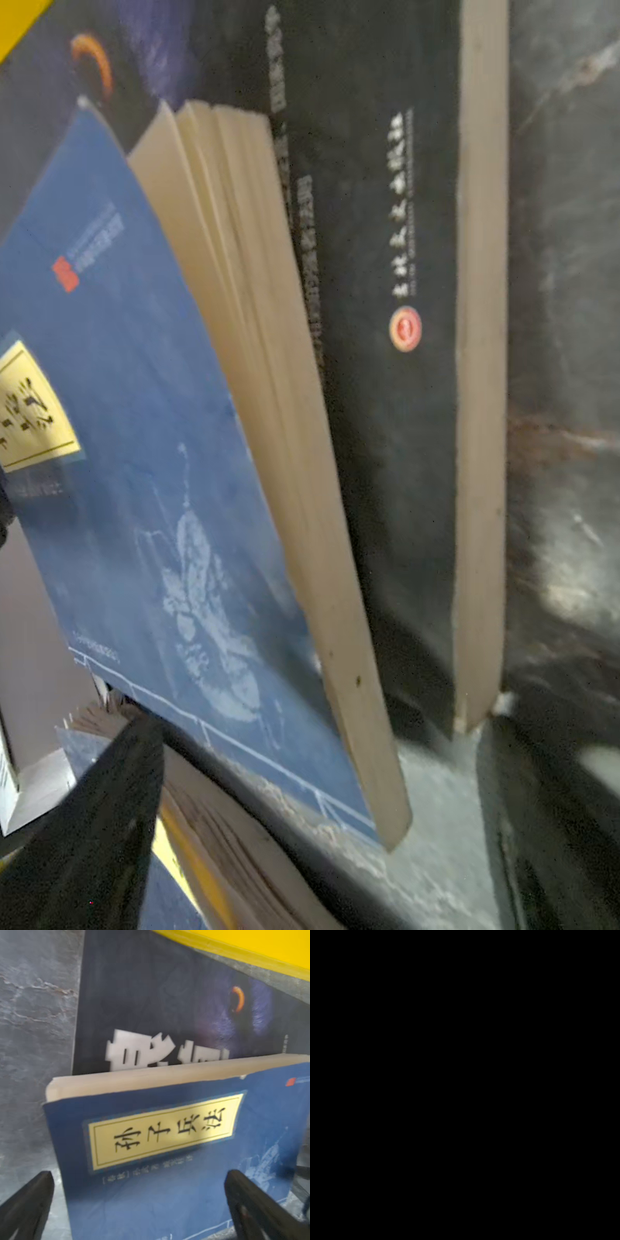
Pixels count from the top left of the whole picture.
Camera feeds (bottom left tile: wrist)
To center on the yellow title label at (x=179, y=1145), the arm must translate right.
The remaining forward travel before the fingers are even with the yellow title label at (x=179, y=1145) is 16mm.
